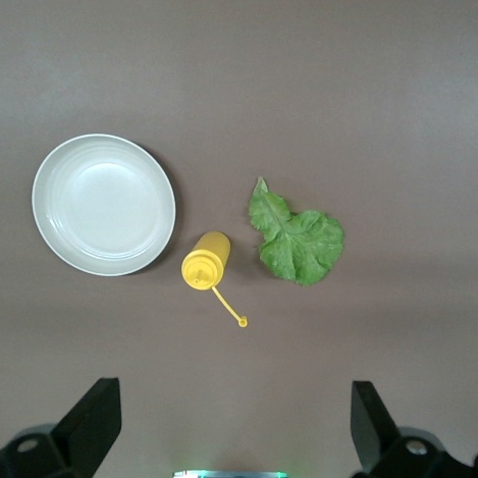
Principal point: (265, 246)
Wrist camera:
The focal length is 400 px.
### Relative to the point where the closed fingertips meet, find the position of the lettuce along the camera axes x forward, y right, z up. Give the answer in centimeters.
(41.1, 6.1, 5.6)

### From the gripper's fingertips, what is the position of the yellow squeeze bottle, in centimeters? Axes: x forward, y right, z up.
(27.2, -5.8, 3.6)

